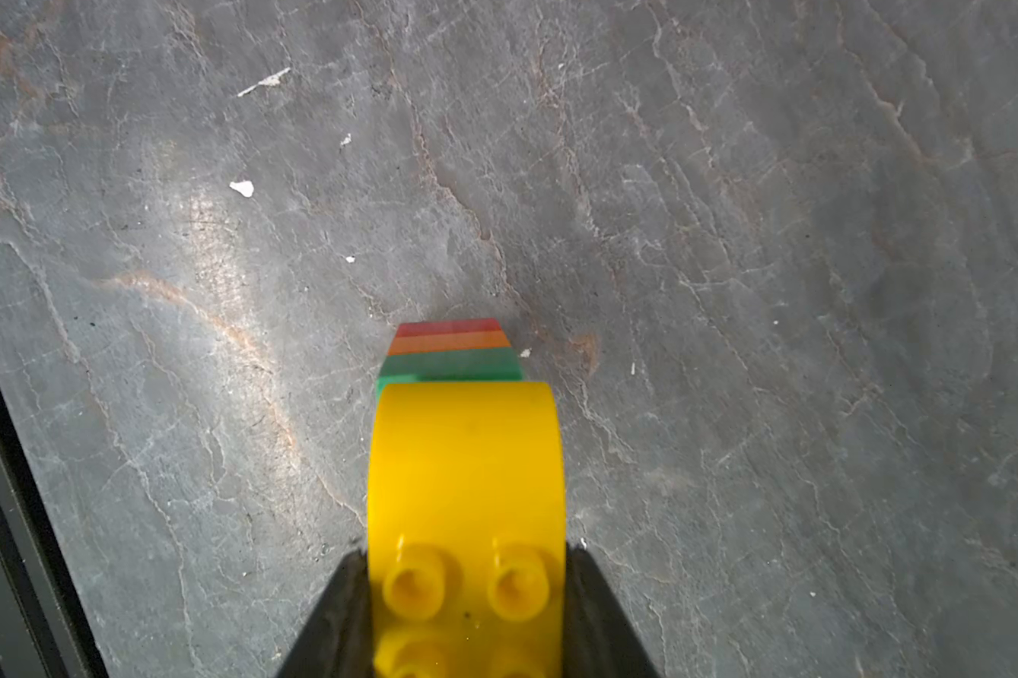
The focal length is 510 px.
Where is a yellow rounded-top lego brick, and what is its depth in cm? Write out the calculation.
Location: (468, 498)
Edges: (369, 562), (564, 562)
Size in pixels = 564 - 369 = 195 px
Actual size ≈ 3.1 cm
Distance = focal length · actual size / size in pixels = 510 · 3.1 / 195 = 8.1 cm
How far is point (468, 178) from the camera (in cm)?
23.3
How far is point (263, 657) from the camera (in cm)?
25.8
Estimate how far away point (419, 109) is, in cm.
22.9
